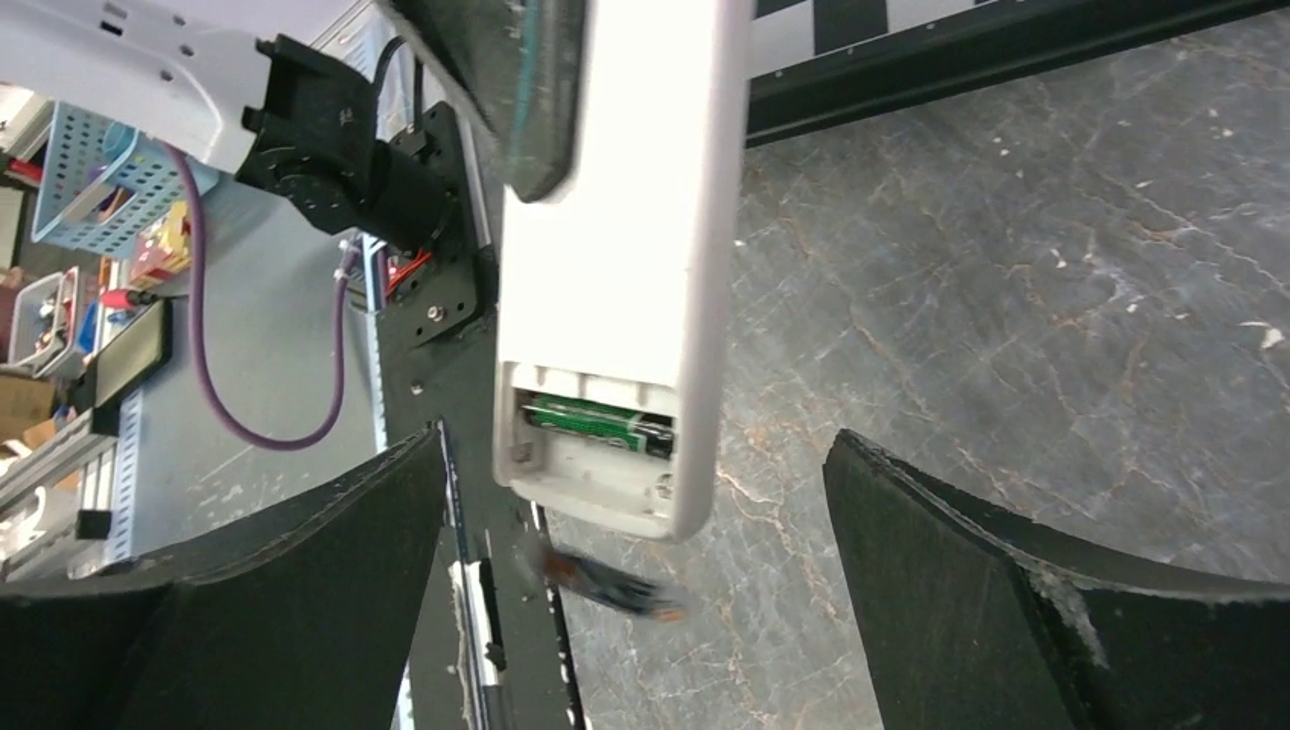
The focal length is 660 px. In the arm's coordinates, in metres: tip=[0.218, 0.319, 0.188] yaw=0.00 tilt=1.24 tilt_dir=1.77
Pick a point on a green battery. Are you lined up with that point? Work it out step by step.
Green battery: at (638, 432)
Spot straight below the gripper: (634, 441)
Gap right in the picture ≈ 0.009 m
Gap up in the picture ≈ -0.002 m
Picture right, in the arm's axes = (cos(yaw), sin(yaw)) = (cos(0.00), sin(0.00)) = (1.000, 0.000)
Picture up, in the arm's axes = (-sin(yaw), cos(yaw)) = (0.000, 1.000)
Move = gap right · picture right + gap up · picture up = 0.009 · (1.000, 0.000) + (-0.002) · (0.000, 1.000) = (0.009, -0.002) m
New position = tip + move = (0.218, 0.319) + (0.009, -0.002) = (0.227, 0.317) m
Length of the move = √(0.009² + (-0.002)²) = 0.009 m
Lined up (within 0.02 m)? 0.009 < 0.02, so yes
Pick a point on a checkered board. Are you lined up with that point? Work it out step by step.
Checkered board: at (799, 41)
Spot straight below the gripper: (634, 441)
Gap right in the picture ≈ 0.014 m
Gap up in the picture ≈ 0.223 m
Picture right, in the arm's axes = (cos(yaw), sin(yaw)) = (cos(0.00), sin(0.00)) = (1.000, 0.000)
Picture up, in the arm's axes = (-sin(yaw), cos(yaw)) = (0.000, 1.000)
Move = gap right · picture right + gap up · picture up = 0.014 · (1.000, 0.000) + 0.223 · (0.000, 1.000) = (0.014, 0.223) m
New position = tip + move = (0.218, 0.319) + (0.014, 0.223) = (0.232, 0.542) m
Length of the move = √(0.014² + 0.223²) = 0.223 m
Lined up (within 0.02 m)? 0.223 ≥ 0.02, so no
